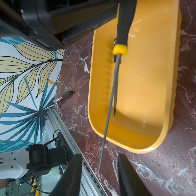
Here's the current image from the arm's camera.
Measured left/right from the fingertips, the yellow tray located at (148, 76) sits 9cm to the right.
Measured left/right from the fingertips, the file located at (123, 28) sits 2cm to the right.
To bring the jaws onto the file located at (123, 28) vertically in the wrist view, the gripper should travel 9cm up.
